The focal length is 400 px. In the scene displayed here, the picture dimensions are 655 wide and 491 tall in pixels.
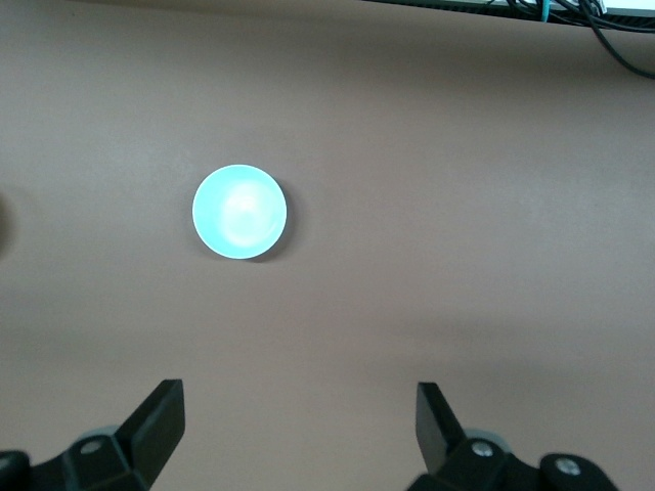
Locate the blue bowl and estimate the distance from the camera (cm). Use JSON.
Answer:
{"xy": [239, 214], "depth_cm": 54.2}

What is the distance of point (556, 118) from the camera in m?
0.549

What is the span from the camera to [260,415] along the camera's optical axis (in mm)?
554

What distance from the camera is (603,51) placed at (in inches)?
21.57

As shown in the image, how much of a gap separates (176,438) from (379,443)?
0.479 meters

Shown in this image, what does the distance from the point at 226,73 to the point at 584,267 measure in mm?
569

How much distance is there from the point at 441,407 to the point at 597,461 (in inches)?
24.04

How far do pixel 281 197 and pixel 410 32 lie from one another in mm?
293

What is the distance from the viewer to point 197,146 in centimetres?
54.4

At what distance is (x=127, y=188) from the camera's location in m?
0.544

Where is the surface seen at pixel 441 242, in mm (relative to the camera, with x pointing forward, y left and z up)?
(551, -155, 6)

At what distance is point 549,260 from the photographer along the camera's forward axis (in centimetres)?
55.3

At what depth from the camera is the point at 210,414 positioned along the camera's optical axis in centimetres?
55.3

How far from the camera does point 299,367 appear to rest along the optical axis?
1.813ft

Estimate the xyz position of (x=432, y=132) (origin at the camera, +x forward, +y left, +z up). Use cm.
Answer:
(54.7, -14.2, 15.9)
